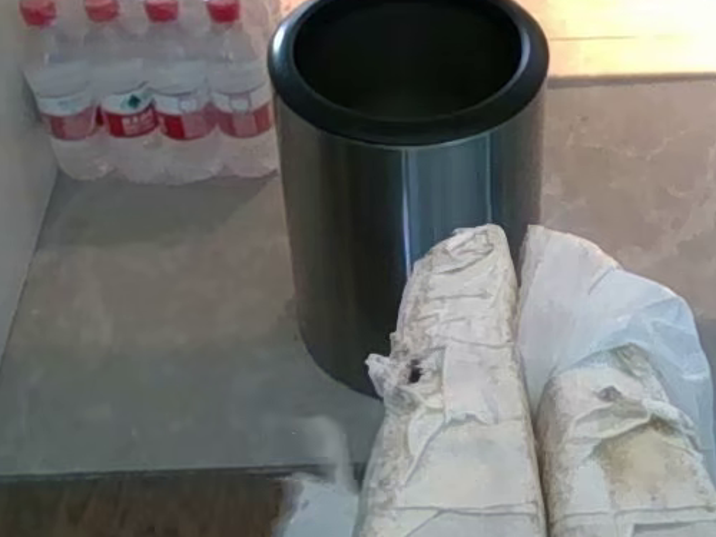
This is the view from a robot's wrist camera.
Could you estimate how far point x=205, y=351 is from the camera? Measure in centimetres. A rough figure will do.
Approx. 92 cm.
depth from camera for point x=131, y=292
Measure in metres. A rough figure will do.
Approx. 0.98 m.
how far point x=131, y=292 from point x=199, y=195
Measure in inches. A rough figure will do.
Approx. 6 in.
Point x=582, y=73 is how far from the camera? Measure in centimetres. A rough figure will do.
Approx. 117 cm.
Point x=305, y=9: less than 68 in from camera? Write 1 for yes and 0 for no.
1
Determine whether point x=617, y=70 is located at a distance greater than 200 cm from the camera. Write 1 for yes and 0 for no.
0
